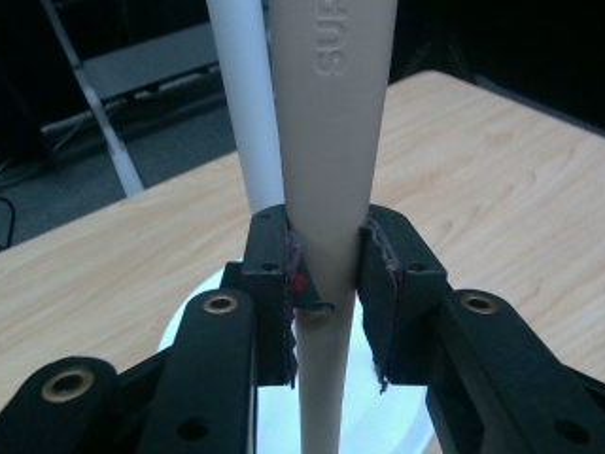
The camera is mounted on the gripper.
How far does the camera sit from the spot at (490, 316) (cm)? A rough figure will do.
approximately 7 cm
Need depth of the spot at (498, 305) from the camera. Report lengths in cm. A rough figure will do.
approximately 7 cm
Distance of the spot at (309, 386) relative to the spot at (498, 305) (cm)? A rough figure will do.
approximately 7 cm
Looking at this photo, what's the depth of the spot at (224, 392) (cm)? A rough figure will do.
approximately 5 cm
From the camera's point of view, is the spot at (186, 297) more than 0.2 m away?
yes
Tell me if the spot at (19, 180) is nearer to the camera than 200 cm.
yes
